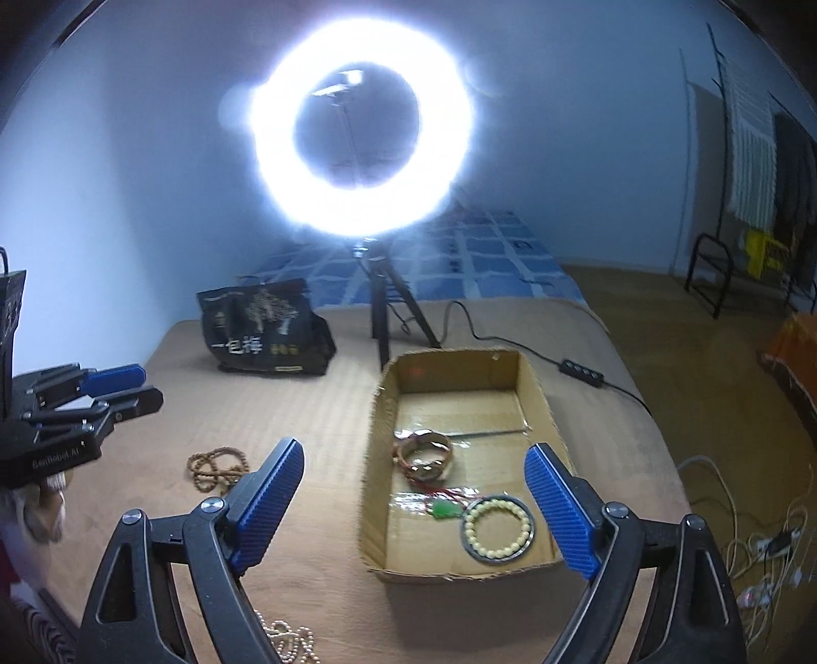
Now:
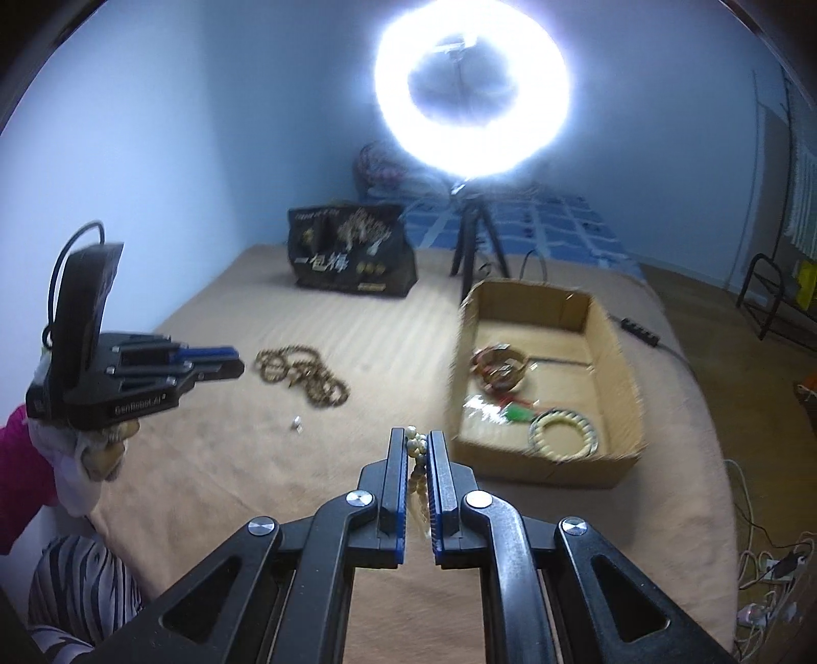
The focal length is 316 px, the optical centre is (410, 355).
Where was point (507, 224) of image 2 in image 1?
[432, 259]
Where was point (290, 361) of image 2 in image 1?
[218, 467]
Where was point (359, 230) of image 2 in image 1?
[266, 310]
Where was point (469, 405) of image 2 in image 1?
[395, 502]
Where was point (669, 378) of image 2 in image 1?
[617, 422]
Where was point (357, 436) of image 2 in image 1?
[289, 549]
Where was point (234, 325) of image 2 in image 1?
[164, 423]
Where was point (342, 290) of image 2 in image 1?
[263, 373]
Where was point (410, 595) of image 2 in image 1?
out of view
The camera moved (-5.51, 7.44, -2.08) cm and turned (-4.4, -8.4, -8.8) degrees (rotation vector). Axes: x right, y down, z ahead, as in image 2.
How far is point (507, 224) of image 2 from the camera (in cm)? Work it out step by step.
In image 1: (432, 259)
Lens distortion: too large to triangulate
Depth ≈ 85.3 cm
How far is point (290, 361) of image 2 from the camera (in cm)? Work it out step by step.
In image 1: (218, 467)
Lens distortion: too large to triangulate
Depth ≈ 40.5 cm
